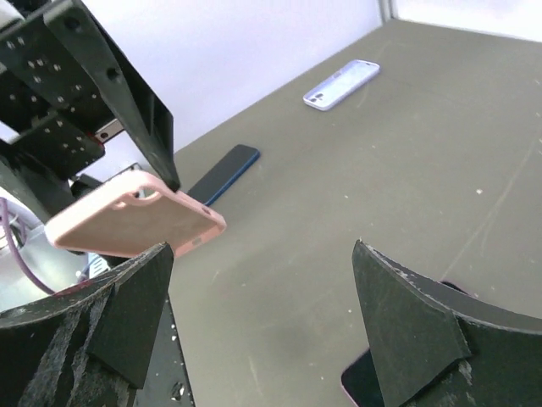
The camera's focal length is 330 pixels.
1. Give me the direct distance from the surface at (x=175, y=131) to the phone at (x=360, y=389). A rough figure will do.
26 inches
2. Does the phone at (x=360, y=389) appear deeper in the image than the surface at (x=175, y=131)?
Nope
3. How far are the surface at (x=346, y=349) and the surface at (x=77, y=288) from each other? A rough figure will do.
11 inches
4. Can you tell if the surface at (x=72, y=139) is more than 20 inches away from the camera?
Nope
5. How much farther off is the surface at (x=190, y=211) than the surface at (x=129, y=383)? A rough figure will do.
5 inches
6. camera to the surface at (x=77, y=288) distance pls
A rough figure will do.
4 inches
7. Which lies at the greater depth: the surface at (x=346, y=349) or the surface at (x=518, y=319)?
The surface at (x=346, y=349)
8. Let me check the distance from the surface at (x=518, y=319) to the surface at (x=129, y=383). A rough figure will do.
4 inches
